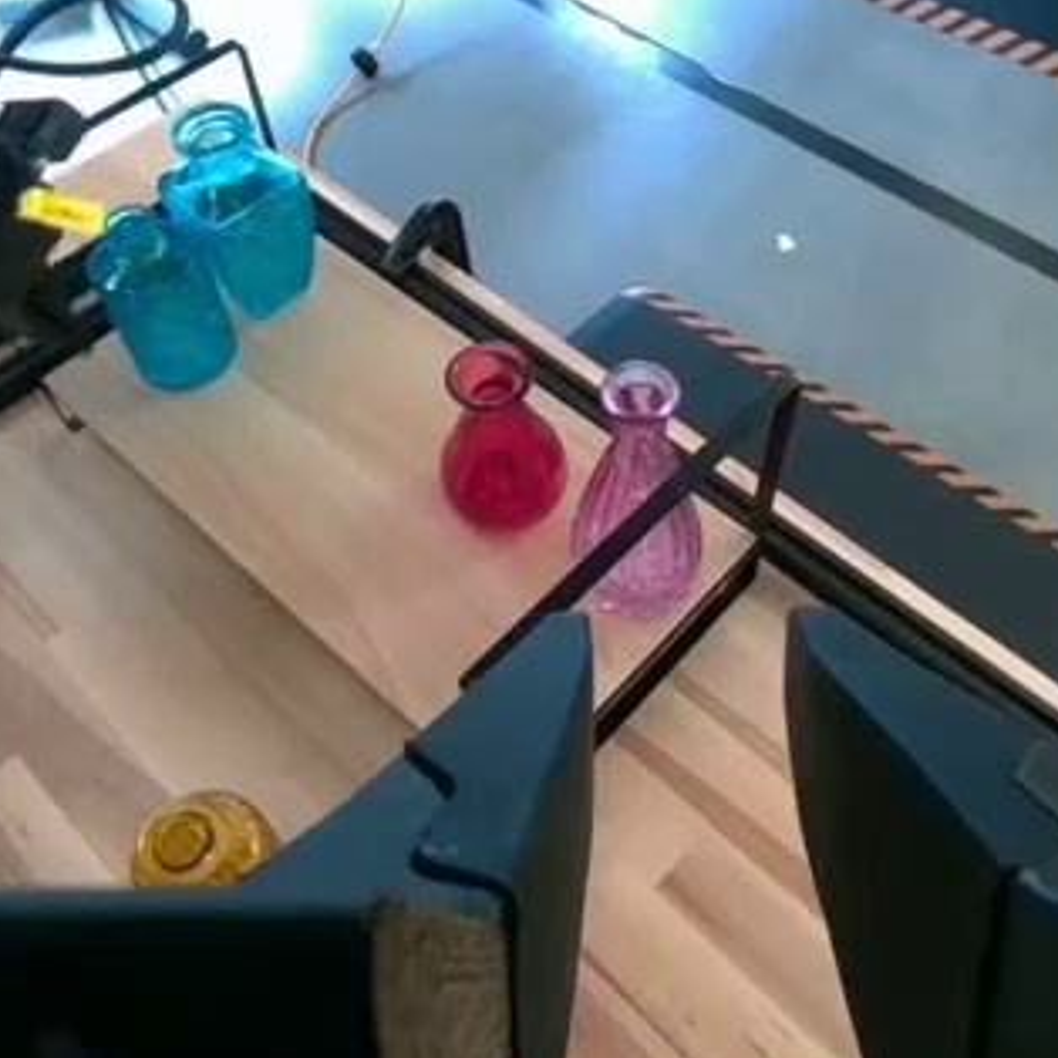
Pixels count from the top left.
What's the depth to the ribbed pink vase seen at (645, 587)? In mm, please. The depth is 554 mm.
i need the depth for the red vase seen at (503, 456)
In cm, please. Maybe 56.3 cm.
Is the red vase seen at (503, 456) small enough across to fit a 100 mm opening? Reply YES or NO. YES
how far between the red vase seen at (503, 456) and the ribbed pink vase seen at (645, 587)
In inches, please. 3.9 in or so.
